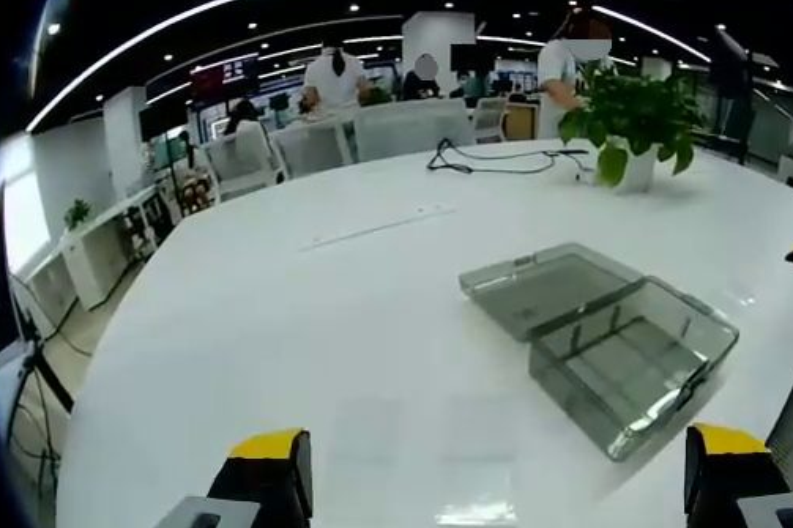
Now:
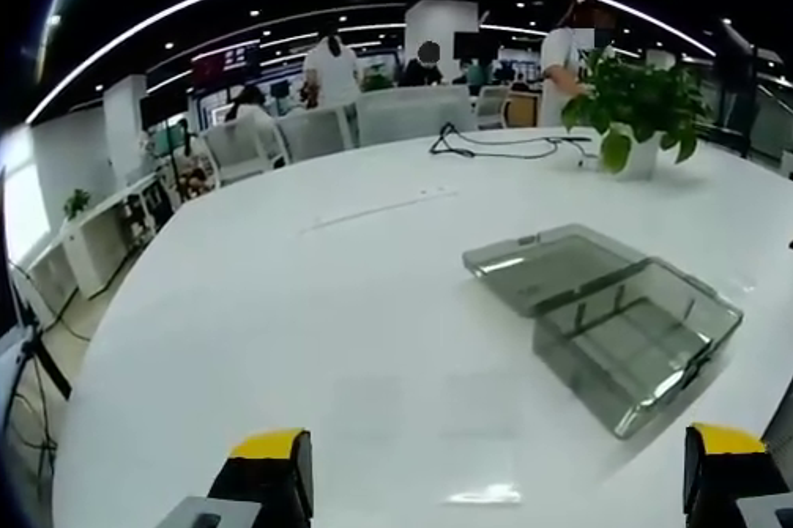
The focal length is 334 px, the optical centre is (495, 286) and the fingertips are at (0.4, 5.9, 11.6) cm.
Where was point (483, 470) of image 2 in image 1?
[480, 493]
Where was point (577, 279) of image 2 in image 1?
[573, 302]
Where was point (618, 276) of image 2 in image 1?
[614, 297]
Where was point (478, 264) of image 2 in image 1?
[474, 286]
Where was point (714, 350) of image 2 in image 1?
[710, 370]
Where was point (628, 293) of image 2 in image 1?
[624, 313]
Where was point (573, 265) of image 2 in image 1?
[569, 287]
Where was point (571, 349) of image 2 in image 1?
[566, 373]
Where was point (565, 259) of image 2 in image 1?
[561, 280]
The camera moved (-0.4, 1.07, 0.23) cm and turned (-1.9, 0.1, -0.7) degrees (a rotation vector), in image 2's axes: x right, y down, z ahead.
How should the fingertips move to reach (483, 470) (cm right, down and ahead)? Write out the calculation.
Match in image 1: (480, 493)
Lens distortion: too large to triangulate
Depth by eye ~ 18.5 cm
Right of the camera ~ -0.7 cm
Down from the camera ~ 11.4 cm
From the fingertips = (right, down, depth) - fingertips = (-0.7, 11.4, 18.5) - (0.4, 5.9, 11.6) = (-1.1, 5.5, 6.9) cm
Would closing now pinch that exact spot? no
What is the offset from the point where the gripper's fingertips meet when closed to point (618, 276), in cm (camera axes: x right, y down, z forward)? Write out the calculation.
Match in image 1: (614, 297)
Lens distortion: too large to triangulate
Depth by eye ~ 29.3 cm
Right of the camera ~ 11.4 cm
Down from the camera ~ -0.9 cm
From the fingertips = (right, down, depth) - fingertips = (11.4, -0.9, 29.3) - (0.4, 5.9, 11.6) = (11.0, -6.8, 17.7) cm
Would closing now pinch that exact spot? no
